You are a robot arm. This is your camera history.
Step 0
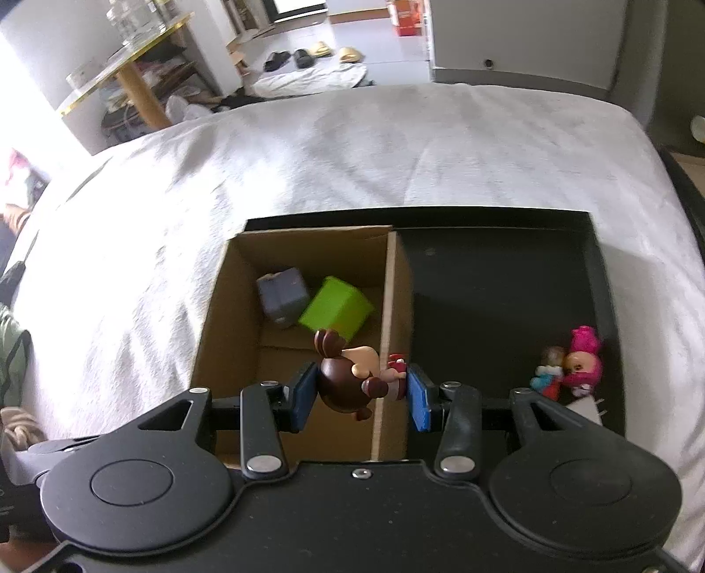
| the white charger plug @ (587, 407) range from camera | 22.7 cm |
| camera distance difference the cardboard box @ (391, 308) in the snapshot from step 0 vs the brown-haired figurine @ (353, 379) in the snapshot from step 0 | 10.1 cm |
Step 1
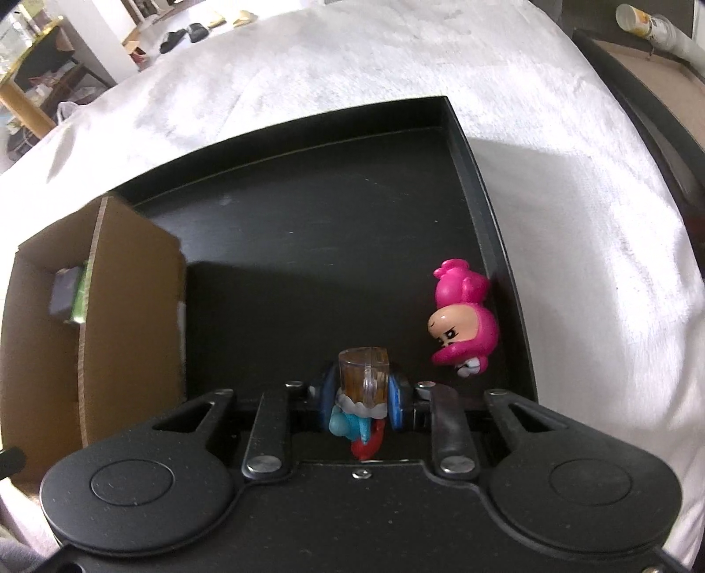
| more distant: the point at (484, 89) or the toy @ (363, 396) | the point at (484, 89) |
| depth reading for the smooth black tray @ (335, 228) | 21.9 cm |
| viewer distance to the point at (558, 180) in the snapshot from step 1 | 21.0 cm |
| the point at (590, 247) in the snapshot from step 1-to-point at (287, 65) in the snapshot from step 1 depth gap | 12.0 cm |
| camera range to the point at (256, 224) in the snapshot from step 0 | 37.2 cm |
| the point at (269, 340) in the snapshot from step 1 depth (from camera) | 20.2 cm |
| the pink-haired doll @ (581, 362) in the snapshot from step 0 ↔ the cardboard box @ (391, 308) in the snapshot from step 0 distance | 18.0 cm |
